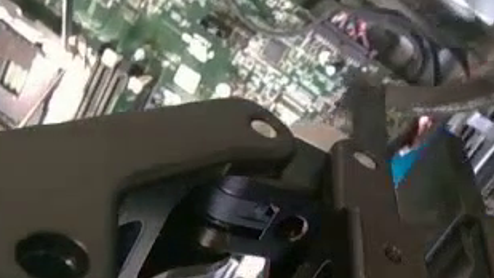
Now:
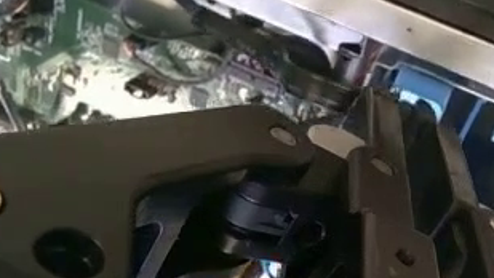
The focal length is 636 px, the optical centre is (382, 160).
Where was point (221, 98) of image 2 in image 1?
[298, 56]
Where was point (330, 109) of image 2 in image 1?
[410, 92]
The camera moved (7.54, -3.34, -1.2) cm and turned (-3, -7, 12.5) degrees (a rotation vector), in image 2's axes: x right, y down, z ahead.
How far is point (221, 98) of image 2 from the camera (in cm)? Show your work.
Match in image 1: (298, 56)
Lens distortion: small
Corrected for the turn = (298, 56) rotated by (3, 7, -12.5) degrees = (351, 35)
Disparity in x = 351 − 221 = 130 px
Pixels from centre = 351 − 382 = -31 px
Depth = (focal length × move right − pixels from centre × move ahead) ÷ disparity = (636 × 7.54 − (-31) × (-1.2)) ÷ 130 = (4795.44 − 37.2) ÷ 130 = 4758.24 ÷ 130 = 36.6 cm
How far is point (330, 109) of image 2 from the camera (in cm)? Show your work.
Match in image 1: (410, 92)
Lens distortion: small
Corrected for the turn = (410, 92) rotated by (3, 7, -12.5) degrees = (469, 44)
Disparity in x = 469 − 330 = 139 px
Pixels from centre = 469 − 382 = 87 px
Depth = (focal length × move right − pixels from centre × move ahead) ÷ disparity = (636 × 7.54 − 87 × (-1.2)) ÷ 139 = (4795.44 − (-104.4)) ÷ 139 = 4899.84 ÷ 139 = 35.3 cm
